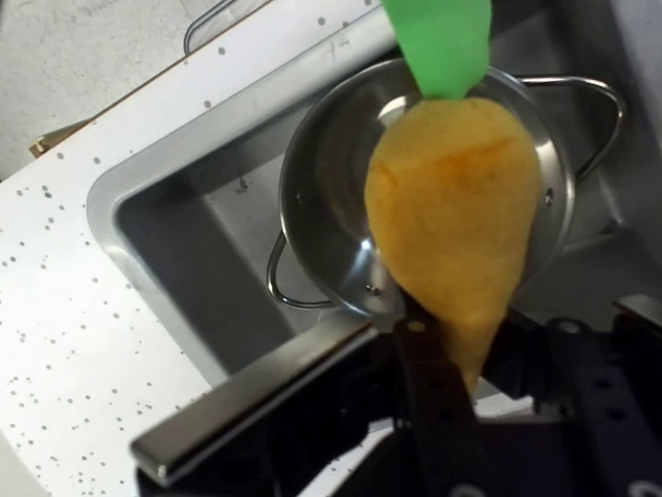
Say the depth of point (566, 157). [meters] 0.199 meters
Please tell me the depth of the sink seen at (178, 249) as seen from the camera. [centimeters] 27.6 centimeters
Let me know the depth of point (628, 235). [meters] 0.234 meters
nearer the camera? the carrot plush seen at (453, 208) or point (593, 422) point (593, 422)
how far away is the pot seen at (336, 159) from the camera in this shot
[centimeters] 24.8 centimeters
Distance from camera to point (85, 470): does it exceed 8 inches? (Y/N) Y
